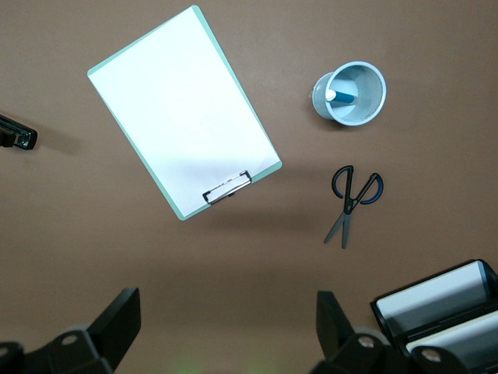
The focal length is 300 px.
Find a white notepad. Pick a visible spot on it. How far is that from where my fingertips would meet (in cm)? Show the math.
Where the fingertips would meet: at (231, 298), depth ≈ 16.4 cm
White notepad: at (172, 91), depth ≈ 52.2 cm
Ahead = object depth - fingertip depth = 52.2 - 16.4 = 35.8 cm
Right of the fingertips ≈ -12.6 cm
Down from the fingertips ≈ -22.8 cm
Straight-line distance = √(ahead² + right² + down²) = √(35.8² + (-12.6)² + (-22.8)²) = 44.3 cm
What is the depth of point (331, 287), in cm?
61.7
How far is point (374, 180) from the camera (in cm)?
56.4
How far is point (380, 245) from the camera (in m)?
0.596
